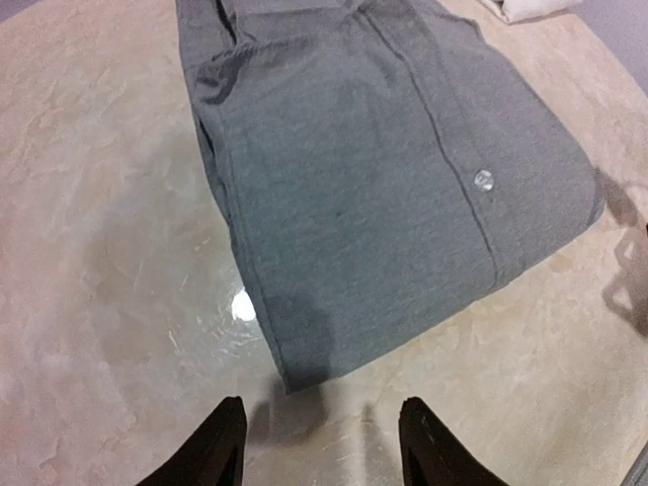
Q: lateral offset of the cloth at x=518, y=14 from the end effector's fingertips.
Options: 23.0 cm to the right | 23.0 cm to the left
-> 23.0 cm to the right
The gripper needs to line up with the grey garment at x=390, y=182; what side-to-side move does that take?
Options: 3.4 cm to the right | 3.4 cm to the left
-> 3.4 cm to the right
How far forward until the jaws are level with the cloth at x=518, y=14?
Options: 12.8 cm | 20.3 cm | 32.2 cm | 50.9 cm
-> 32.2 cm
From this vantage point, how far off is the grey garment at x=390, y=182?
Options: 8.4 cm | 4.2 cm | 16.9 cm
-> 16.9 cm
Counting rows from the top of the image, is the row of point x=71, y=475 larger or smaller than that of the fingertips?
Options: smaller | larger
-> larger
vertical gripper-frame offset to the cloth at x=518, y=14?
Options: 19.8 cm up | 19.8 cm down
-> 19.8 cm up
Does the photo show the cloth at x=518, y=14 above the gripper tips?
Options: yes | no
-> yes
